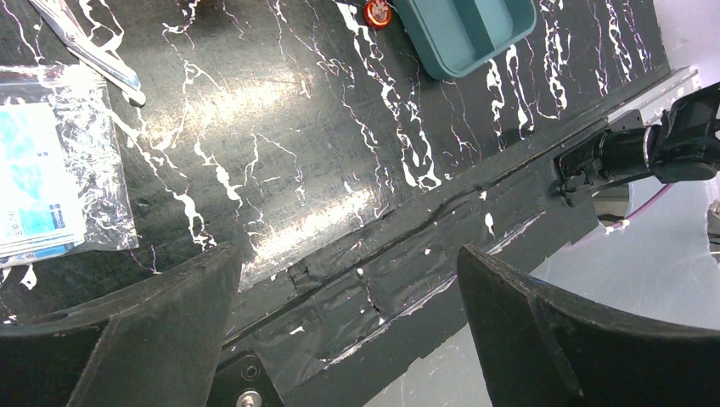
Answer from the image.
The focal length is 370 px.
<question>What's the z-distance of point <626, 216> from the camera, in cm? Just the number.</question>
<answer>52.4</answer>
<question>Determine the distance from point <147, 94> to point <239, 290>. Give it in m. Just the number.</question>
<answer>0.161</answer>
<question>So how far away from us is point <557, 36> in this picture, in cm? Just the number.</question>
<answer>45.9</answer>
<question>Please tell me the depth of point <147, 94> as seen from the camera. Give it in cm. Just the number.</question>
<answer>26.2</answer>
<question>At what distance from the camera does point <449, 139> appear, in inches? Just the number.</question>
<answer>15.1</answer>
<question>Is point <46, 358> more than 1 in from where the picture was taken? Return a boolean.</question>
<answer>True</answer>
